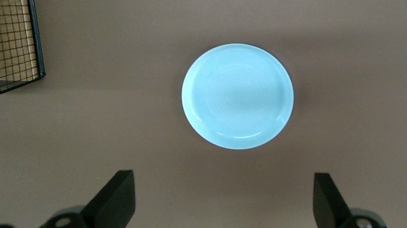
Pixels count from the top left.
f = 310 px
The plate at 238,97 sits 35.7 centimetres from the gripper's fingertips.
